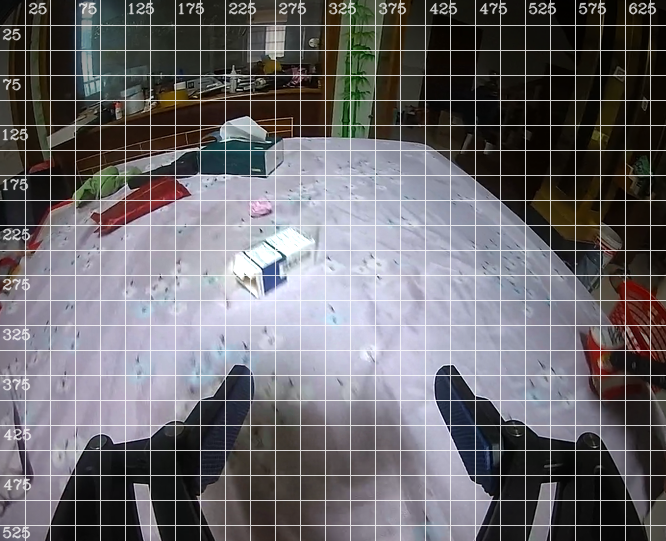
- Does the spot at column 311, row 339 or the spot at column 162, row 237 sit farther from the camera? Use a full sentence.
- Between the spot at column 311, row 339 and the spot at column 162, row 237, the one lying at greater depth is the spot at column 162, row 237.
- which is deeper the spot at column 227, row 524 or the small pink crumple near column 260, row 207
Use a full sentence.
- Comparing the spot at column 227, row 524 with the small pink crumple near column 260, row 207, the object at greater depth is the small pink crumple near column 260, row 207.
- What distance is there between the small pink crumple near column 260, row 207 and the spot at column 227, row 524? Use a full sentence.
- The Euclidean distance from the small pink crumple near column 260, row 207 to the spot at column 227, row 524 measures 35.3 centimetres.
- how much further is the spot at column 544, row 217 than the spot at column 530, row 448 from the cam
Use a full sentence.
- The front-to-back separation from the spot at column 530, row 448 back to the spot at column 544, row 217 is 168.6 centimetres.
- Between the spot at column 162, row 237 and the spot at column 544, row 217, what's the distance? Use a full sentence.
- Going straight from the spot at column 162, row 237 to the spot at column 544, row 217 covers 232.0 centimetres.
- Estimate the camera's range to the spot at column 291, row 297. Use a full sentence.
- The camera sees the spot at column 291, row 297 at a depth of 27.7 centimetres.
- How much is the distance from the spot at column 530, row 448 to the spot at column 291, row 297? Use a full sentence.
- The spot at column 530, row 448 and the spot at column 291, row 297 sit about 24.3 centimetres from each other.
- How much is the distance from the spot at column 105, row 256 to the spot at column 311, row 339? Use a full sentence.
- The distance of the spot at column 105, row 256 from the spot at column 311, row 339 is about 31.3 centimetres.
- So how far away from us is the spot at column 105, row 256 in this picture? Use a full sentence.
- Measured from the camera, the spot at column 105, row 256 is 30.9 centimetres away.
